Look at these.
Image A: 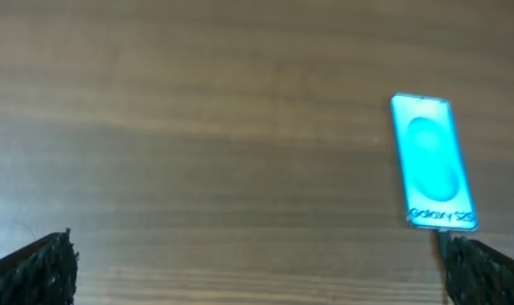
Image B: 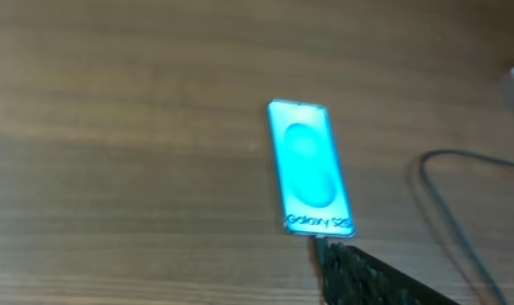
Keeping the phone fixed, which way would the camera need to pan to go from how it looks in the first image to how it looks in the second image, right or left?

Right.

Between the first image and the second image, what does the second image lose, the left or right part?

Left.

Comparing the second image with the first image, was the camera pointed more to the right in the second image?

Yes.

